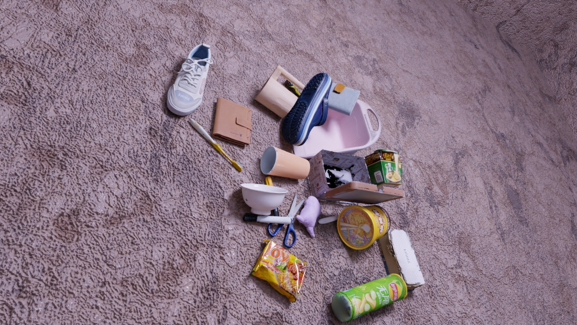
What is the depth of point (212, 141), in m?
1.070
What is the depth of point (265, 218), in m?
1.015
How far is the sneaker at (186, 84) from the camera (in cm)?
110.8
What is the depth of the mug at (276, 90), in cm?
124.5
